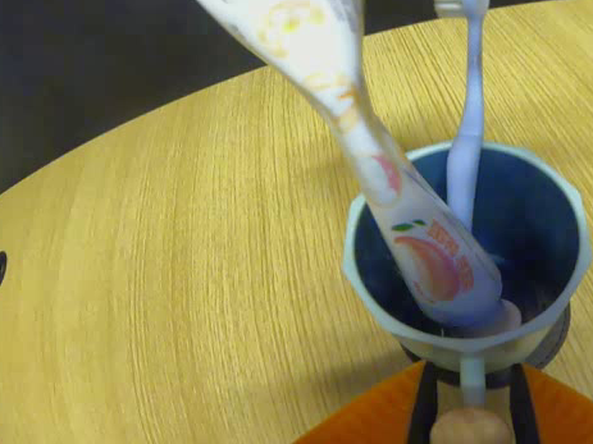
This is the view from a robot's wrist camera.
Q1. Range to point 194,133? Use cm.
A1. 39.9 cm

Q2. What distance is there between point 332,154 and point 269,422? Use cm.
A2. 22.8 cm

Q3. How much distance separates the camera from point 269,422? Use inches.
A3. 9.3 in

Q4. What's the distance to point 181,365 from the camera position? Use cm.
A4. 27.9 cm

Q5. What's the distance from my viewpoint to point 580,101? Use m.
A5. 0.258 m

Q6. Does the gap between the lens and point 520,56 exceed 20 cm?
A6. yes

